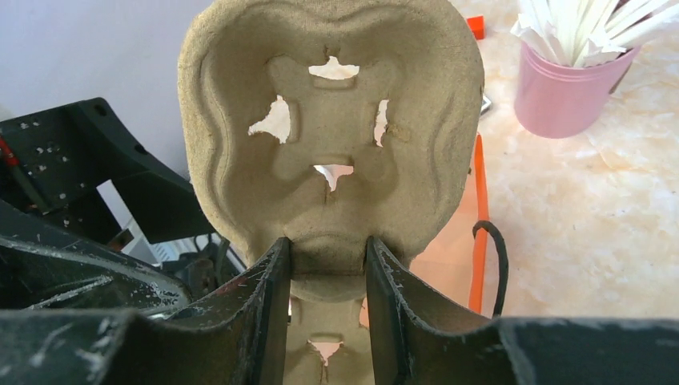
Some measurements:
depth of the spot at pixel 397,38 ... 125 millimetres
depth of the spot at pixel 94,100 ... 213 millimetres
depth of the spot at pixel 344,16 ... 113 millimetres
depth of the spot at pixel 459,54 ... 114 millimetres
